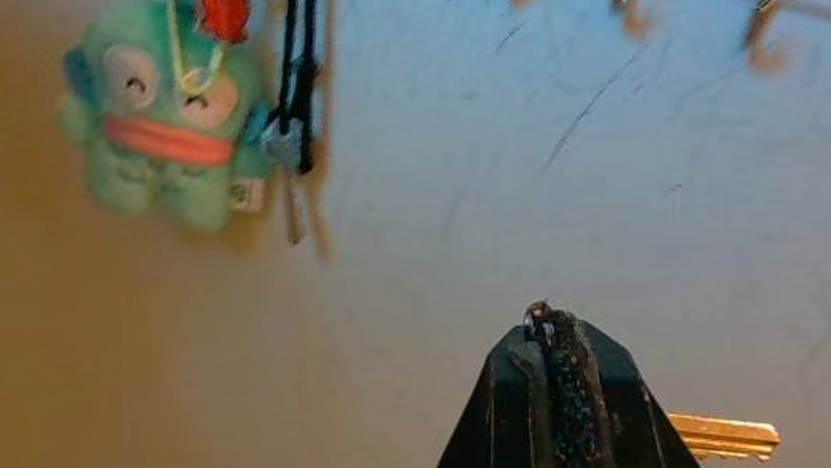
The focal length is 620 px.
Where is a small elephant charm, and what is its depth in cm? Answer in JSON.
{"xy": [162, 142], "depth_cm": 24.5}
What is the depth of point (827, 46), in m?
0.18
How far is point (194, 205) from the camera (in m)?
0.26
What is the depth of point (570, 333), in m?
0.10
